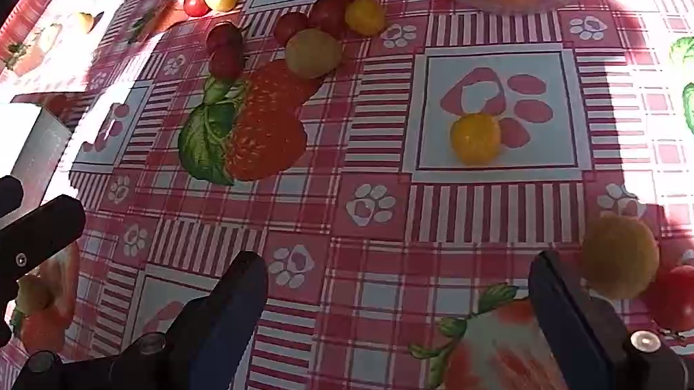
Quick check: is the tan fruit at column 313, row 53 more than 0.06 metres wide? Write 1 for yes and 0 for no. Answer: 0
Ignoring horizontal offset, is the yellow tomato at column 473, row 136 down or up from the tan fruit at column 313, row 53 in the frame? Answer: down
Quick check: is the yellow tomato at column 473, row 136 less than 0.04 metres wide? Write 1 for yes and 0 for no. Answer: 1
Where is the tan fruit at column 313, row 53 relative to the yellow tomato at column 473, row 136 in the image, left or right? Answer: left
